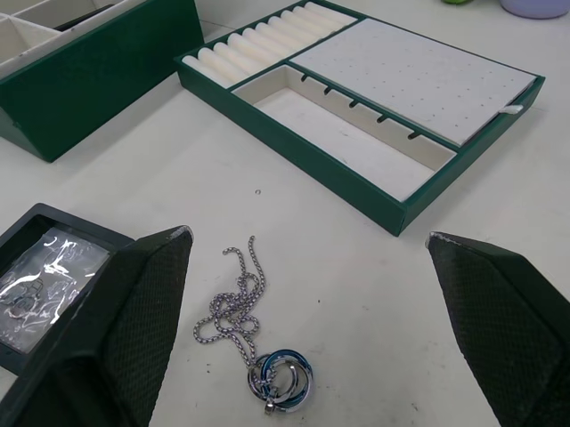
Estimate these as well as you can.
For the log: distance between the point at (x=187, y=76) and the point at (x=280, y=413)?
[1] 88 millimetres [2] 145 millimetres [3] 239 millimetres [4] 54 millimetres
3
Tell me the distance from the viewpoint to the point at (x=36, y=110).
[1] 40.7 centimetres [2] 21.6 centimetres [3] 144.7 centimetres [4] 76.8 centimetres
2
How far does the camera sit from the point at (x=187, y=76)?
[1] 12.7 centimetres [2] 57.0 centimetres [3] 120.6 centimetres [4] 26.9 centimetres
4
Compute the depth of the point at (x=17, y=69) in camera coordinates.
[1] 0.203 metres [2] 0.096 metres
1
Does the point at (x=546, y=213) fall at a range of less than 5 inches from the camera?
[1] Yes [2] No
2
